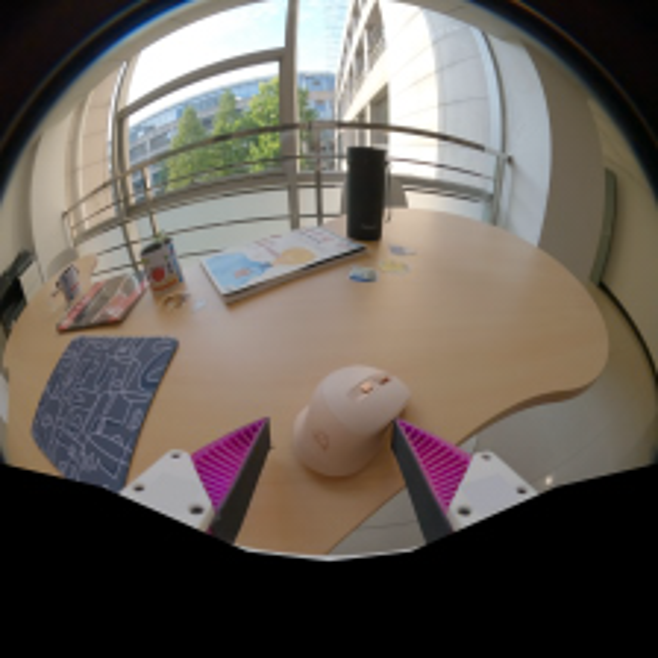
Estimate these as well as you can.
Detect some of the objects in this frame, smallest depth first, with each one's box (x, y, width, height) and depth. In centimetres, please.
- beige computer mouse: [294, 364, 114, 112], 16.8 cm
- patterned pen cup: [141, 238, 41, 53], 36.9 cm
- white book: [203, 226, 161, 77], 41.8 cm
- small blue sticker: [350, 267, 26, 15], 41.9 cm
- black cylindrical speaker: [347, 147, 38, 94], 44.7 cm
- small yellow sticker: [379, 258, 29, 15], 45.0 cm

